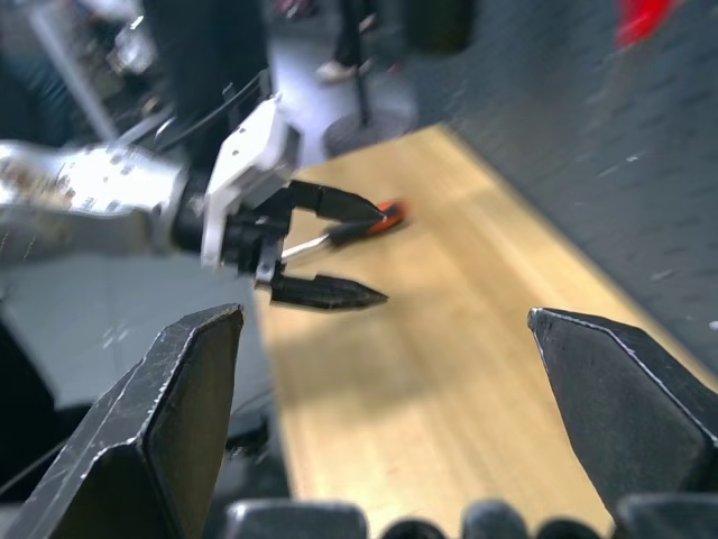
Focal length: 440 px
<question>what is distance of the surface at 619,462 to the camera
Use a full sentence.</question>
<answer>The surface at 619,462 has a depth from the camera of 7 centimeters.</answer>
<question>The surface at 622,486 — depth? Use a full sentence.</question>
<answer>The surface at 622,486 has a depth from the camera of 7 centimeters.</answer>
<question>I need the actual distance from the surface at 340,381 to the surface at 407,341, not the on-screen one. Use a full sentence.</question>
<answer>Measured point to point, the surface at 340,381 and the surface at 407,341 are 6 centimeters apart.</answer>
<question>In this image, which is closer: the surface at 569,420 or the surface at 407,341? Use a full sentence.</question>
<answer>When the surface at 569,420 and the surface at 407,341 are compared by distance to the camera, the closer is the surface at 569,420.</answer>
<question>How far away does the surface at 340,381 sit from the point where this was shot? Use a full sentence.</question>
<answer>The surface at 340,381 sits 33 centimeters from the camera.</answer>
